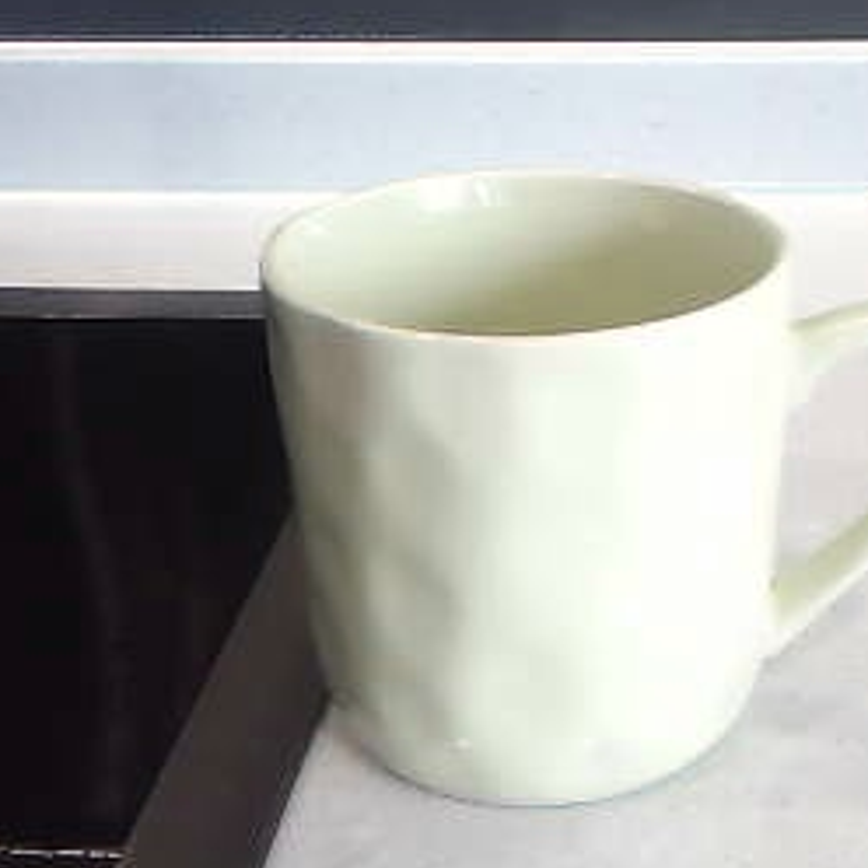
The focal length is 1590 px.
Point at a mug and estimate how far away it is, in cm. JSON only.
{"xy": [540, 372], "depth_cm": 23.2}
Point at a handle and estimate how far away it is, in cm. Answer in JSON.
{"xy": [806, 586], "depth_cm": 29.6}
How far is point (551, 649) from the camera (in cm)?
25.6
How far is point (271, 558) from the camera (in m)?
0.352
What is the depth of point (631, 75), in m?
0.576
